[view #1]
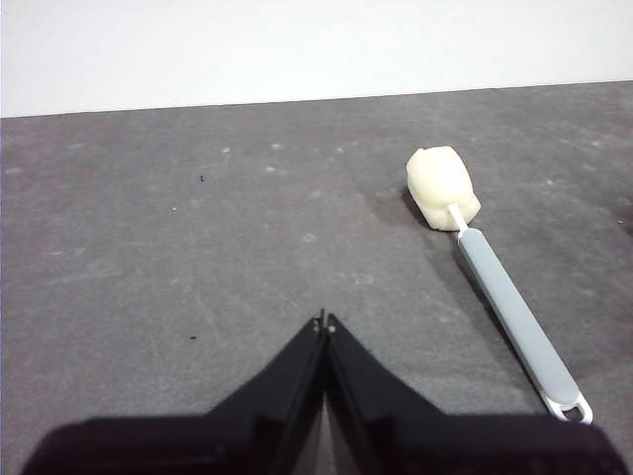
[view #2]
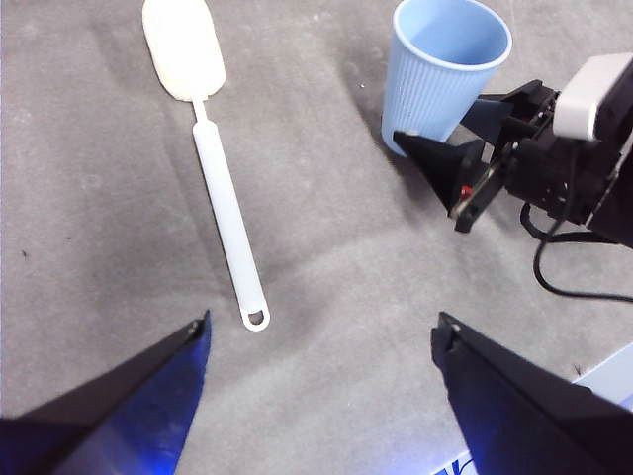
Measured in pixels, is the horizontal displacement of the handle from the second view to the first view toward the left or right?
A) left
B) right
B
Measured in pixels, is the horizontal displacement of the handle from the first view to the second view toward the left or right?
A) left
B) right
A
